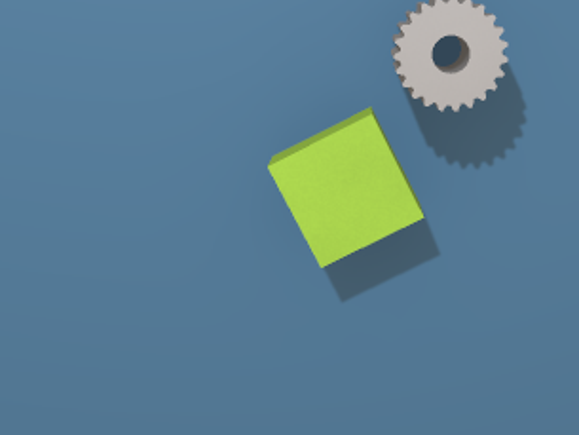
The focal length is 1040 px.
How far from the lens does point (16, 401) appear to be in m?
0.30

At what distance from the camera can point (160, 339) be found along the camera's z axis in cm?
29.5

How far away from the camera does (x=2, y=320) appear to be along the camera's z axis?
11.67 inches

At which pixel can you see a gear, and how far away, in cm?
(469,61), 25.0 cm

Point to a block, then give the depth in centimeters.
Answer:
(346, 187), 26.5 centimeters

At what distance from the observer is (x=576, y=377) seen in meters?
0.29

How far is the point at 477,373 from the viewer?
0.954ft

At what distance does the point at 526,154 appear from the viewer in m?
0.28

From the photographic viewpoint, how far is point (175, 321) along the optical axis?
11.55 inches
